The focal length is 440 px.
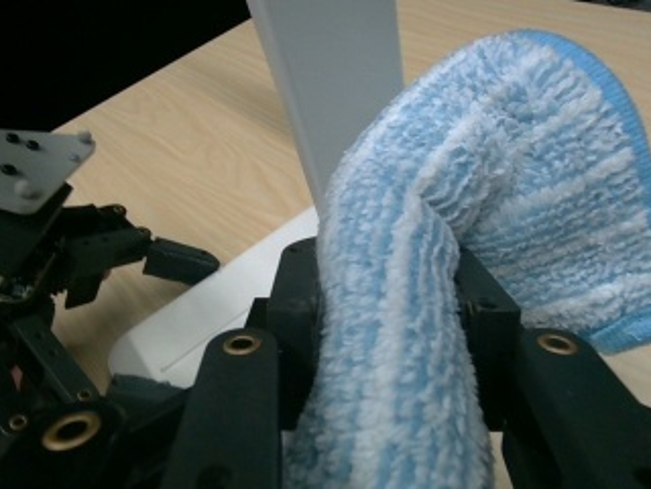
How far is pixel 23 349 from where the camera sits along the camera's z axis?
0.176m

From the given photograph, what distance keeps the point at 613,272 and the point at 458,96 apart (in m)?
0.051

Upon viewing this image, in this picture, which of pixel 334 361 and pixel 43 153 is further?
pixel 43 153

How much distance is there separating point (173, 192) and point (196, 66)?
20.9 cm

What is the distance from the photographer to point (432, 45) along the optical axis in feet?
1.353

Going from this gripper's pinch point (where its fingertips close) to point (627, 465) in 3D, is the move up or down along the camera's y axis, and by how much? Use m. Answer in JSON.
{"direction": "down", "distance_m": 0.018}

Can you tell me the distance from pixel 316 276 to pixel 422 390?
3.0 cm

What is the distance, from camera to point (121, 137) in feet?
1.359

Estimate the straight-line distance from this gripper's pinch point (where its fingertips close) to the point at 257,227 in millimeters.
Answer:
198

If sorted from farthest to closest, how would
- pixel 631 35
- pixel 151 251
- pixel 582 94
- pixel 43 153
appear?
pixel 631 35 → pixel 151 251 → pixel 43 153 → pixel 582 94

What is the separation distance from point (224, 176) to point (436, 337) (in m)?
0.299

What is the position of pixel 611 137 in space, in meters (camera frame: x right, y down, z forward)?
(0.056, -0.021, 0.085)

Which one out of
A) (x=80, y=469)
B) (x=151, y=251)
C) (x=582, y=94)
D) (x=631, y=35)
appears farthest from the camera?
(x=631, y=35)

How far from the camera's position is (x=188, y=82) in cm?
46.1

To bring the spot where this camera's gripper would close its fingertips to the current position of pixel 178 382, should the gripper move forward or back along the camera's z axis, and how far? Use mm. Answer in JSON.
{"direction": "forward", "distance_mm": 111}

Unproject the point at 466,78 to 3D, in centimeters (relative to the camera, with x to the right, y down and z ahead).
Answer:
(2.9, -3.3, 8.8)

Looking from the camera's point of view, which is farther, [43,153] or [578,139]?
[43,153]

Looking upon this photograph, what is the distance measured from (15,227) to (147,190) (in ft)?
0.624

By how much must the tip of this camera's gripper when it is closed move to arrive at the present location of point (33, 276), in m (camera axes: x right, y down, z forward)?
(-0.138, 0.007, 0.082)

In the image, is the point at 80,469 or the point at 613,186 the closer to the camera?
the point at 80,469

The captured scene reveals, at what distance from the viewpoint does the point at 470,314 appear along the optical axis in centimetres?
7.4

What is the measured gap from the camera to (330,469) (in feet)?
0.197

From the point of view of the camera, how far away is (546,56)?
0.085 metres

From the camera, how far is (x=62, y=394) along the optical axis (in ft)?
0.554

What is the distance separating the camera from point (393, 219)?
0.082 meters

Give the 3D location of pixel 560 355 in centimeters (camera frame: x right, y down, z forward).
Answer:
(3.6, 1.7, 6.7)

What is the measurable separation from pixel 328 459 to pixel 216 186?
0.300 meters
